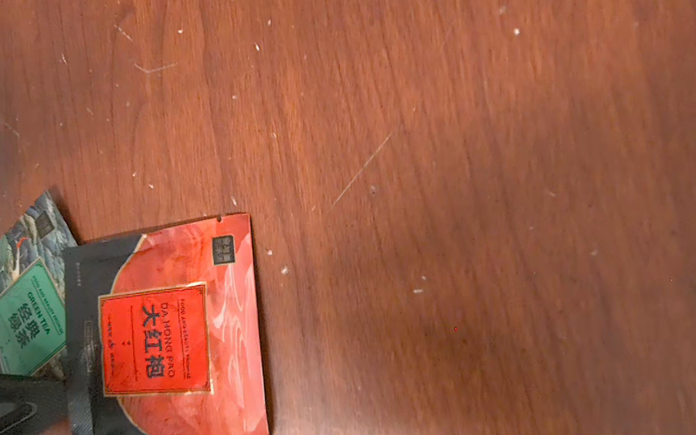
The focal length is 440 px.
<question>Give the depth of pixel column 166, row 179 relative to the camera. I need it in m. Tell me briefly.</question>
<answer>Looks like 0.164 m.</answer>
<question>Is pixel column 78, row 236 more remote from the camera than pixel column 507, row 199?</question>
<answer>yes</answer>
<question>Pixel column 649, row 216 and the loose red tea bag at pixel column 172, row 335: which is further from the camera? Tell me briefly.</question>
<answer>The loose red tea bag at pixel column 172, row 335 is deeper.</answer>
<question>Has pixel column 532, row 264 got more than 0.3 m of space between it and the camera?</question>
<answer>no</answer>
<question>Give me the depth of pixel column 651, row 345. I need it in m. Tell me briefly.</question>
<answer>It's roughly 0.124 m from the lens.</answer>
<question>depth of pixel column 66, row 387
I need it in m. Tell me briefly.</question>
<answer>Looks like 0.165 m.</answer>
